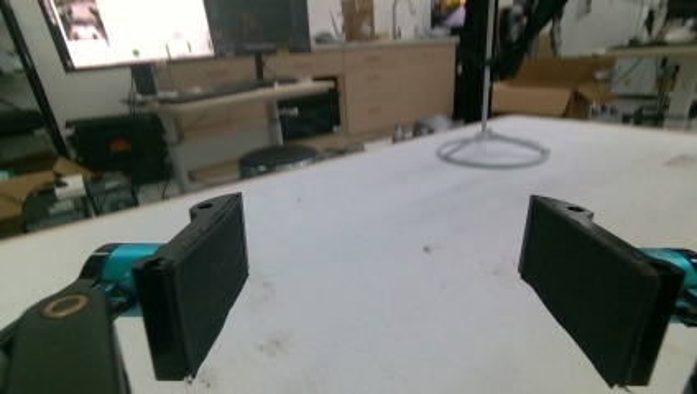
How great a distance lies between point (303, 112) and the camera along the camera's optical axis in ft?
9.137

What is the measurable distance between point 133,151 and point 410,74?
7.678 feet

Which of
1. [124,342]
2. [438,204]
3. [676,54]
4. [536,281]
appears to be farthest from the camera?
[676,54]

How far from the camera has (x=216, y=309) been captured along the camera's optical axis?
8.0 cm

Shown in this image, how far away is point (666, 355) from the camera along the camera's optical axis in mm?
161

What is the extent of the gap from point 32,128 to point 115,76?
2.094ft

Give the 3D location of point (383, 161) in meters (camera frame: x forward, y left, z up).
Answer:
(0.472, -0.046, 0.047)

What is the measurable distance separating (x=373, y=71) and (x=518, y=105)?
1.388m

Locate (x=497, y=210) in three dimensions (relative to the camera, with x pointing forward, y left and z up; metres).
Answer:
(0.310, -0.129, -0.012)

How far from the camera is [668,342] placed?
6.59 inches

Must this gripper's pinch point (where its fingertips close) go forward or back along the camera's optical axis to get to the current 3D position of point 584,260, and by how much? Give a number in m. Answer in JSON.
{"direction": "back", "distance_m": 0.036}

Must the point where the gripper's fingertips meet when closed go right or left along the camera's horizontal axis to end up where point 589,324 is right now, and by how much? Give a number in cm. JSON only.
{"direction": "right", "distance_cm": 4.2}

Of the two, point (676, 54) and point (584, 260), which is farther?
point (676, 54)

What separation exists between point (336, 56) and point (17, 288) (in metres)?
2.808

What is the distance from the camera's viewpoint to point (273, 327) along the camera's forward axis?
196 mm

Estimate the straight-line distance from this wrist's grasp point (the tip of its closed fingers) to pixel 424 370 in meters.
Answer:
0.091

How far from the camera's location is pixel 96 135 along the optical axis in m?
2.194

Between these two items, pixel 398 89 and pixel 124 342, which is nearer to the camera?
pixel 124 342

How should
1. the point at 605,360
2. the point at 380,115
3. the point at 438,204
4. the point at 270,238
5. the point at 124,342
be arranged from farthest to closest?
the point at 380,115, the point at 438,204, the point at 270,238, the point at 124,342, the point at 605,360

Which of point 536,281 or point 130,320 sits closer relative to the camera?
point 536,281

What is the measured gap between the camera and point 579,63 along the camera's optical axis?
1.947 metres

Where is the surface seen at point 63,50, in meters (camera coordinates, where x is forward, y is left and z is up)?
(1.257, 1.014, 0.523)

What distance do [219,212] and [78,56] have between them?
63.85 inches

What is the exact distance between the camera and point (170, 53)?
1.523 m

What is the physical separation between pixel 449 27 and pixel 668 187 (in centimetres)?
370.0

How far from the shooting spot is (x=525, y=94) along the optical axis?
1971 millimetres

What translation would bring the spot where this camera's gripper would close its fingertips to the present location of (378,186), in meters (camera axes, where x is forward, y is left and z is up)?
(0.274, -0.023, 0.019)
